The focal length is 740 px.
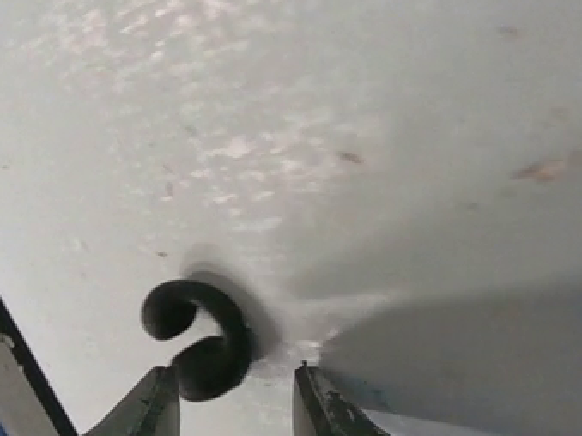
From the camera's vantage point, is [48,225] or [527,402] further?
[48,225]

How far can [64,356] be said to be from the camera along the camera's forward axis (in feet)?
0.733

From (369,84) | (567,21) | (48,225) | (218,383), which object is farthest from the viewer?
(48,225)

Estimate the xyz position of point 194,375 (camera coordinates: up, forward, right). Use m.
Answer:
(-0.034, 0.157, -0.021)

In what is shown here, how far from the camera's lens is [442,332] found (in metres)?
0.120

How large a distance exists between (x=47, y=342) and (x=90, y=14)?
122mm

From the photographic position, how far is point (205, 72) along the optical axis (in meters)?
0.127

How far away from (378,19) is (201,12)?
0.108 feet

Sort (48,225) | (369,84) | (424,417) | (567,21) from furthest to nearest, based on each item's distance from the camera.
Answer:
(48,225)
(424,417)
(369,84)
(567,21)

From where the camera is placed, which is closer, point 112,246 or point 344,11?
point 344,11

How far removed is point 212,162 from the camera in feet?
0.447

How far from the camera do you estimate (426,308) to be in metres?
0.120

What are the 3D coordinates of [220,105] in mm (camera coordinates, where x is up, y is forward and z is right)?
(19, 128, -12)

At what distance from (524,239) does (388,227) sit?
2.2 centimetres

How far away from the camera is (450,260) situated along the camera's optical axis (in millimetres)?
112

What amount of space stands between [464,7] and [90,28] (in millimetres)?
76

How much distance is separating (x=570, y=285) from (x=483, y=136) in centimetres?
2.4

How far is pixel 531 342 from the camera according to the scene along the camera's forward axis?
11.0 cm

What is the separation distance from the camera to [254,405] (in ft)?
0.545

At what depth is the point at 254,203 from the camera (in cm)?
13.4

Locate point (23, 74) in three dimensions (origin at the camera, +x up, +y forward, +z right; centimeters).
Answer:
(3.1, 16.3, -5.9)
